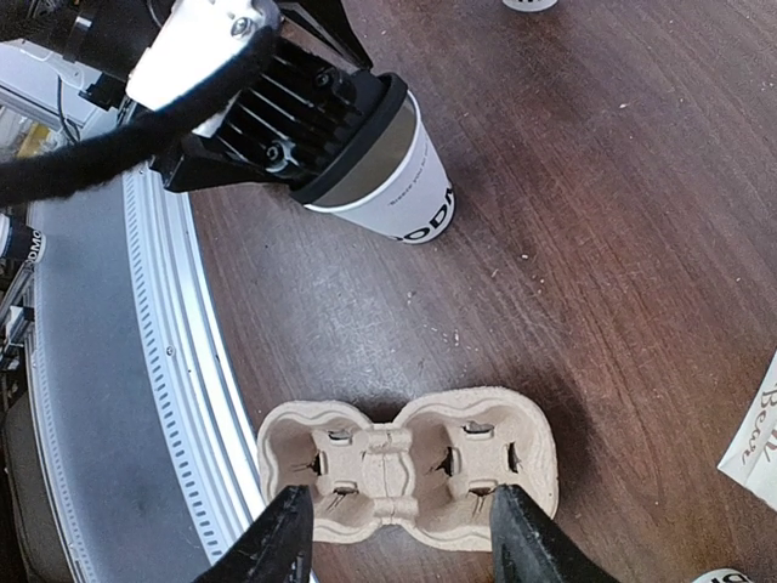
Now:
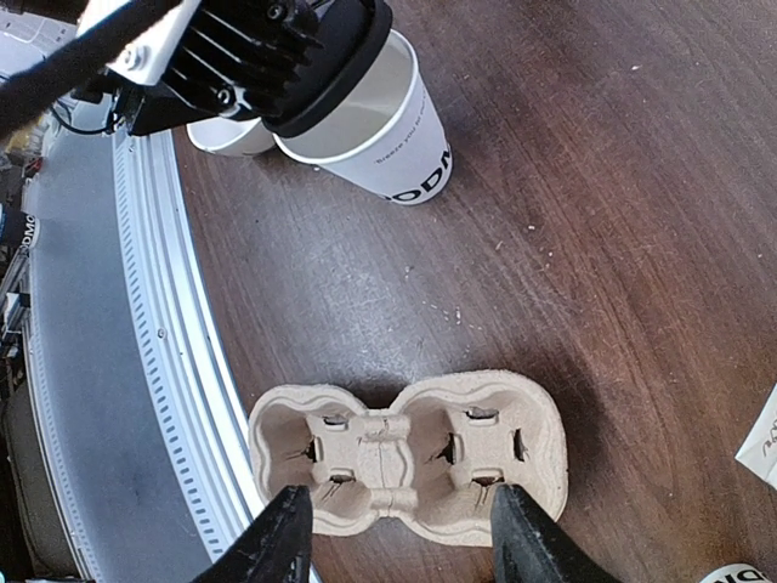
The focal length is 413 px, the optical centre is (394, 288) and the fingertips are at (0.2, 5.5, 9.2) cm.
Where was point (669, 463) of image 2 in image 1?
[654, 473]
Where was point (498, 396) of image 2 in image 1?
[493, 411]
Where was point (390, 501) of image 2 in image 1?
[392, 509]
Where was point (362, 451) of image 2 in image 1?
[366, 462]
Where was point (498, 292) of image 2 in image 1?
[494, 316]
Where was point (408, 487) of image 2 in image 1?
[409, 496]
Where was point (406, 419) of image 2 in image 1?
[408, 433]
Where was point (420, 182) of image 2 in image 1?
[429, 220]
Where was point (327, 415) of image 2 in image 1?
[332, 430]
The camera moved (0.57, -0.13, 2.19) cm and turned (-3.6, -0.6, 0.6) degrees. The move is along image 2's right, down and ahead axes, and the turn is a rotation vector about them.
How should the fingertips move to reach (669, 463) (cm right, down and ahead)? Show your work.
In image 1: (654, 473)
Lens distortion: too large to triangulate
Estimated depth ≈ 20.4 cm
Right of the camera ≈ 17.4 cm
Down from the camera ≈ 11.0 cm
Offset = (right, down, depth) - fingertips = (17.4, 11.0, 20.4) - (0.2, 5.5, 9.2) = (17.2, 5.5, 11.2) cm
Between the fingers? no
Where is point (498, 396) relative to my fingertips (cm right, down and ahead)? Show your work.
In image 1: (493, 411)
Lens distortion: too large to triangulate
Estimated depth ≈ 22.2 cm
Right of the camera ≈ 5.9 cm
Down from the camera ≈ 6.1 cm
Offset = (right, down, depth) - fingertips = (5.9, 6.1, 22.2) - (0.2, 5.5, 9.2) = (5.7, 0.6, 13.0) cm
Between the fingers? no
